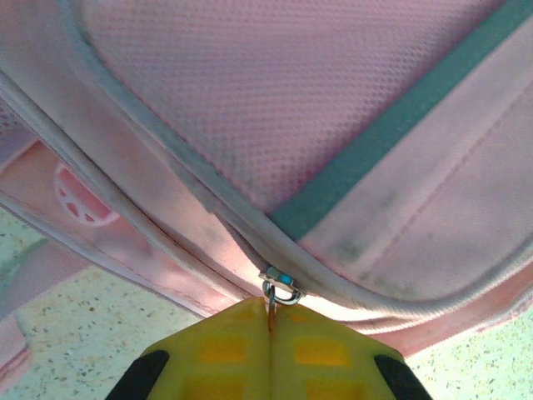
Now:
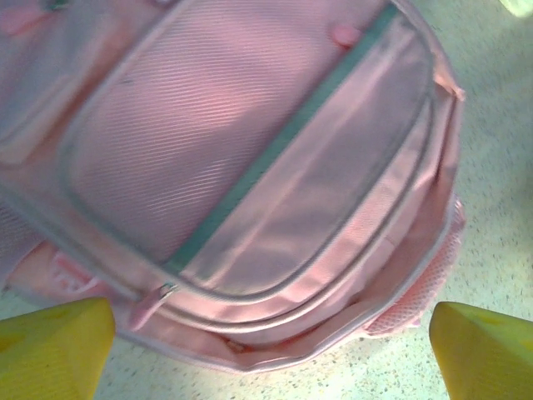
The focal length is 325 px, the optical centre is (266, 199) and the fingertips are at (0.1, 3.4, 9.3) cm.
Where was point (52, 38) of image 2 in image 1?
out of view
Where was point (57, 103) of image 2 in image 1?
out of view
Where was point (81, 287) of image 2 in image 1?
[97, 221]
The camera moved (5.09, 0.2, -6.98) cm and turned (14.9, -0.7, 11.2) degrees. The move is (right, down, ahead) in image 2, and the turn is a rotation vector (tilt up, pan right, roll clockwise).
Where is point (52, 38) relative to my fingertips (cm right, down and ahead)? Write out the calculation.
Match in image 1: out of view, so can't triangulate
Depth ≈ 17.6 cm
Right of the camera ≈ -11.8 cm
Down from the camera ≈ -8.8 cm
Offset = (right, down, depth) − fingertips = (-11.8, -8.8, 17.6) − (0.1, 3.4, 9.3) = (-11.9, -12.2, 8.3) cm
Between the fingers? no
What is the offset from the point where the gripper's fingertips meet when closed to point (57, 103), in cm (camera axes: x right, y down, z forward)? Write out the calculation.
Match in image 1: out of view, so can't triangulate
Depth ≈ 17.4 cm
Right of the camera = (x − centre x) × depth ÷ focal length = (57 − 266) × 17.4 ÷ 325 = -11.2 cm
Down from the camera = (y − centre y) × depth ÷ focal length = (103 − 199) × 17.4 ÷ 325 = -5.1 cm
Offset = (right, down, depth) − fingertips = (-11.2, -5.1, 17.4) − (0.1, 3.4, 9.3) = (-11.3, -8.5, 8.1) cm
Between the fingers? no
